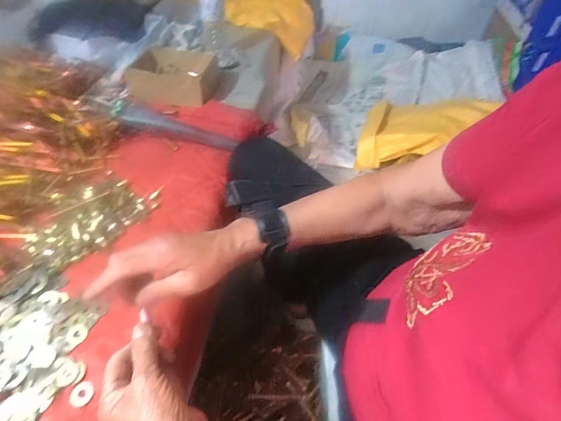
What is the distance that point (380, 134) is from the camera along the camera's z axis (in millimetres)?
1183

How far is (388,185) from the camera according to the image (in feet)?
1.292

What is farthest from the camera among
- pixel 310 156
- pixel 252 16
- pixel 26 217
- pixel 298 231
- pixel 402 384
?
pixel 310 156

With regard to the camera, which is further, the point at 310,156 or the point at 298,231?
the point at 310,156

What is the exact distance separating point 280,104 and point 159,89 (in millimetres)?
537

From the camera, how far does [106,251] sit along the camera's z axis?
0.473m

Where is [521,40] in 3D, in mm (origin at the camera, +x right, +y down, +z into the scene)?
(968, -692, 1457)

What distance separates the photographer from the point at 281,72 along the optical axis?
1209mm

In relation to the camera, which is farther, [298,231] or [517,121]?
[298,231]

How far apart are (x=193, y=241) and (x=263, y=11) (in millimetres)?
1081

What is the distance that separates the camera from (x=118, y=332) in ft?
1.327

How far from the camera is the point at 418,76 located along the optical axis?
1.618 m

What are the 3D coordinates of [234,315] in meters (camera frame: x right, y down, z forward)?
(-0.108, 0.237, 0.793)

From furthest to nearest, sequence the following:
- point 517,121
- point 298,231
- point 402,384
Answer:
point 298,231 > point 402,384 > point 517,121

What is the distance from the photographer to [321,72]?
1.707m

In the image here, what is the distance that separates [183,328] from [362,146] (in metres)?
0.987

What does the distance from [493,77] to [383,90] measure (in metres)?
0.445

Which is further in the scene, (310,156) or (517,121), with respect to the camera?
(310,156)

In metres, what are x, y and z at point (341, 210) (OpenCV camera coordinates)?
(0.067, -0.001, 0.396)

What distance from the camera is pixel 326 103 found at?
1.655m

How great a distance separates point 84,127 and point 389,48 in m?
1.464

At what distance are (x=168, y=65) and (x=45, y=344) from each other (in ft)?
2.292

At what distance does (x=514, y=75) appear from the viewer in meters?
1.516
